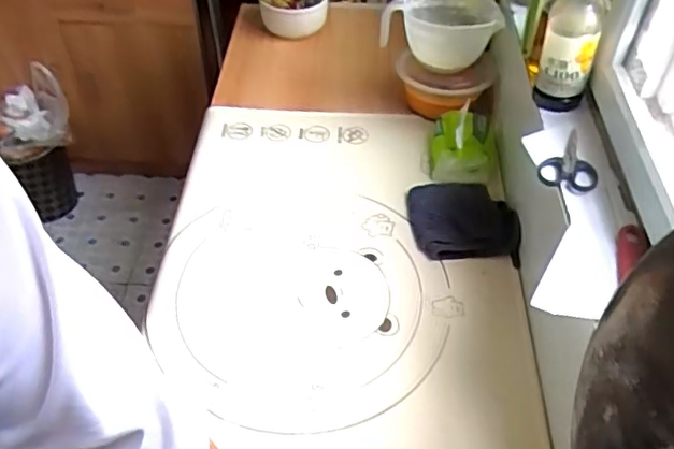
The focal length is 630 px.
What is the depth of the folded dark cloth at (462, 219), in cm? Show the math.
Endpoints: (408, 222), (519, 222)
Real span ≈ 16.3 cm
Span in the image = 519 - 408 = 111 px
Depth = focal length · real span / span in the image = 630 · 16.3 / 111 = 92.5 cm
